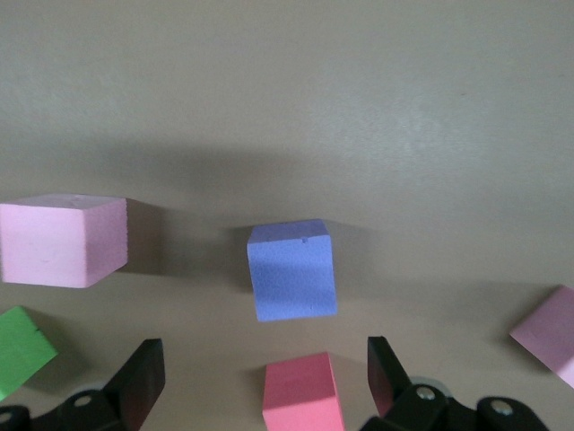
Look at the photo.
Operator check: the red block at x=303, y=395 left or right of TCP? -> Right, as far as I can tell.
Would a 7 cm advance of the TCP along its approach vector fall short of the red block at x=303, y=395? True or false? -> True.
Where is the red block at x=303, y=395 vertically relative to where my hand is pointing, in the wrist camera image? -> The red block at x=303, y=395 is 9.5 cm down.
